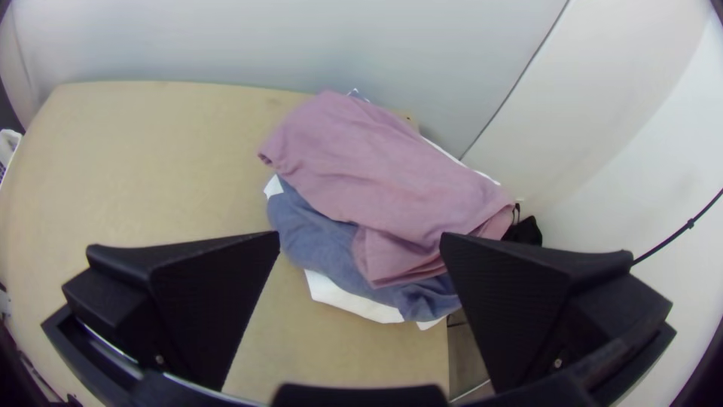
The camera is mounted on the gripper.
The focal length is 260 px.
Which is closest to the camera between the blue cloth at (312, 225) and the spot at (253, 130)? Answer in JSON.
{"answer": "blue cloth at (312, 225)"}
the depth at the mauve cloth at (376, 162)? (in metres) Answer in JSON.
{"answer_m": 0.264}
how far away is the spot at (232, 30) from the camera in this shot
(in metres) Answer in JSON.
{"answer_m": 0.448}
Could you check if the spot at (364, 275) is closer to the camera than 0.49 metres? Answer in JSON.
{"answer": true}
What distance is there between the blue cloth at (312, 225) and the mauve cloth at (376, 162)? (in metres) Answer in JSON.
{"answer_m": 0.113}
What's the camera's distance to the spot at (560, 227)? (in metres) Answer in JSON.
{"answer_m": 1.244}
